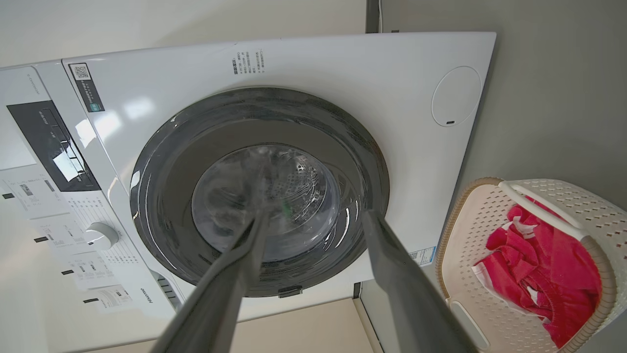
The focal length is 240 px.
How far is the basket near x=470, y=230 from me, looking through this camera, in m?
0.477
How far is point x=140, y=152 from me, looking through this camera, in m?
0.423
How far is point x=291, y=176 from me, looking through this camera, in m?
0.529
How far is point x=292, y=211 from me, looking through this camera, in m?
0.583
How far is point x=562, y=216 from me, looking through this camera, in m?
0.267
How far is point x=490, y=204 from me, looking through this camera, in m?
0.434
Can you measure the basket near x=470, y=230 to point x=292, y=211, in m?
0.382
